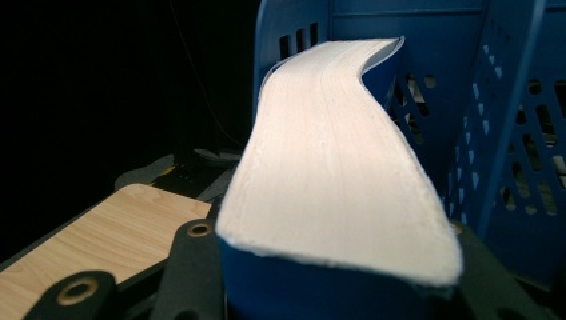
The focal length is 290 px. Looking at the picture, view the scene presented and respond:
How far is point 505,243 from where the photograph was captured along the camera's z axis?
20.4cm

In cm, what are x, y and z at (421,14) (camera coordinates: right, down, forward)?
(8.1, -8.5, 16.8)

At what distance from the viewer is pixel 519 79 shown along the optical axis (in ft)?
0.285

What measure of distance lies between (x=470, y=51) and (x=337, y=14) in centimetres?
8.2

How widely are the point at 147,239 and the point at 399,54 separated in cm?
38.0

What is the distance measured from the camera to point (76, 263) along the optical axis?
36.5 centimetres

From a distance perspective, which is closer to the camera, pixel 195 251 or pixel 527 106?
pixel 195 251

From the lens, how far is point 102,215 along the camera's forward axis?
444 mm

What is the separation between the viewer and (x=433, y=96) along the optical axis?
184mm

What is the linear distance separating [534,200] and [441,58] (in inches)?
4.35

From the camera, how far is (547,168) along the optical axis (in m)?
0.172

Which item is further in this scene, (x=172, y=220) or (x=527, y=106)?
(x=172, y=220)

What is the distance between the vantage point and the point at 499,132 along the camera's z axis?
0.094 meters

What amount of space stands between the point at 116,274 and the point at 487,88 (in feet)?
1.319

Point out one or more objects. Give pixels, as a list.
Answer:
- book (334, 166)

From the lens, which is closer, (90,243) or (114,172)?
(90,243)

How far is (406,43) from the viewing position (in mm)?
178

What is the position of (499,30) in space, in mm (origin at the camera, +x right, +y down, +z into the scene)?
(91, -54, 120)
